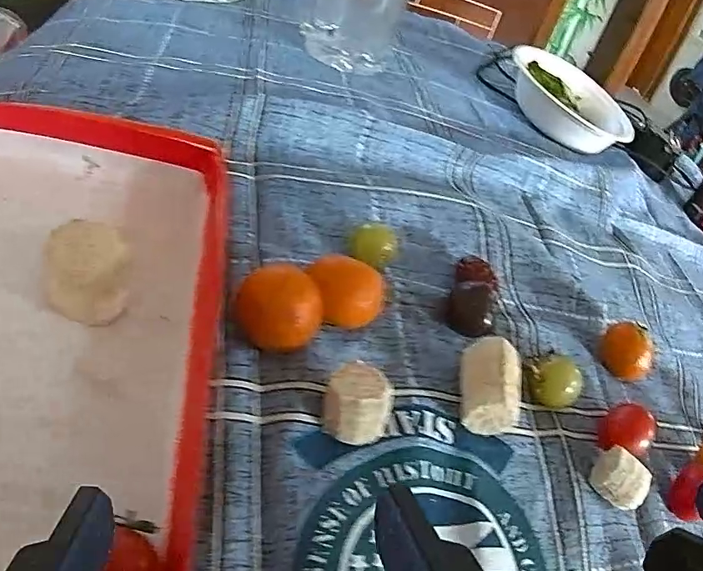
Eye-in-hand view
**Is the camera more than 62 centimeters away from the spot at column 569, row 299? Answer yes or no.**
No.

**Give the depth of the spot at column 77, row 3 relative to the camera. Use centimeters. Use a full sentence.**
The camera sees the spot at column 77, row 3 at a depth of 41.2 centimeters.

**Guess how far the spot at column 177, row 523 is from the lens. Use centimeters. Use a full sentence.**
The z-distance from the camera to the spot at column 177, row 523 is 13.7 centimeters.

**Calculate the distance from the spot at column 569, row 299 to the spot at column 581, row 320. Use centimeters. Use a full sentence.**
A string stretched from the spot at column 569, row 299 to the spot at column 581, row 320 would measure 1.5 centimeters.

**Which is farther from the spot the photo was taken from, the spot at column 320, row 363 or the spot at column 581, row 320? Use a full sentence.**
Between the spot at column 320, row 363 and the spot at column 581, row 320, the greater distance from the camera belongs to the spot at column 581, row 320.

**Who's farther from the camera here, the spot at column 140, row 518 or the spot at column 535, row 563? Use a full sentence.**
As for the spot at column 140, row 518 and the spot at column 535, row 563, the farther away is the spot at column 535, row 563.

**Compute the norm of the vector from the spot at column 77, row 3 to the spot at column 320, row 363. Use centimeters. Use a full sentence.**
The vector from the spot at column 77, row 3 to the spot at column 320, row 363 has a length of 45.5 centimeters.

